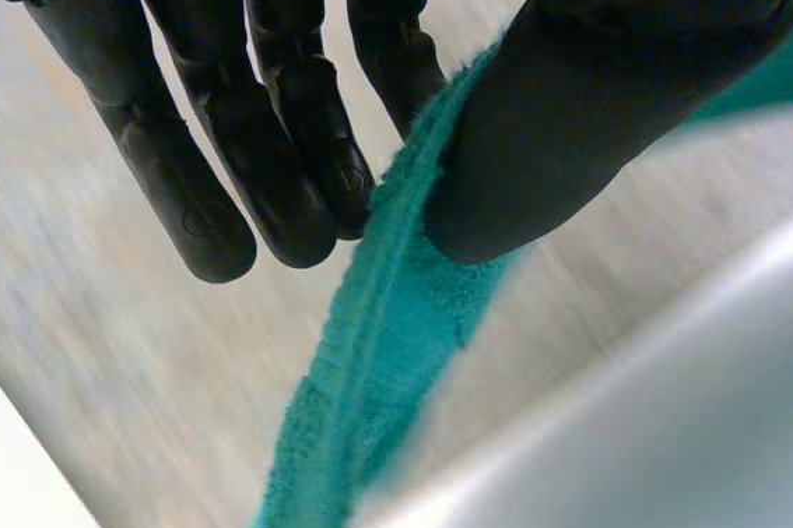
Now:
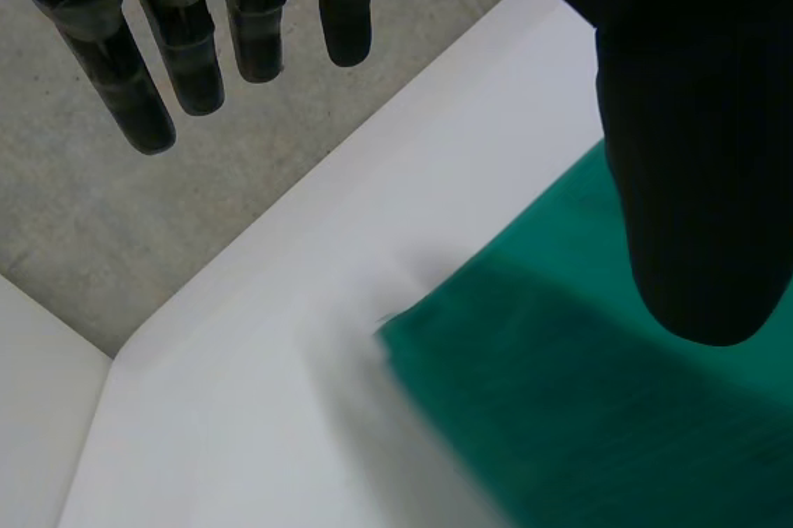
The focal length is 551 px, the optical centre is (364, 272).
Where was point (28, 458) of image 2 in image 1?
out of view
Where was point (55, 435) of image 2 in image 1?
out of view
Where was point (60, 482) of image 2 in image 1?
out of view
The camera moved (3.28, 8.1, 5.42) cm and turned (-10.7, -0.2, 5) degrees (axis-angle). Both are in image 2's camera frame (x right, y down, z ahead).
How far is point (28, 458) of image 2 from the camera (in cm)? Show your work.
In image 1: out of view, so can't triangulate
Depth by eye ≈ 41.5 cm
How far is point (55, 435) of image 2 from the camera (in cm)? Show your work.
In image 1: out of view, so can't triangulate
Depth by eye ≈ 45.5 cm
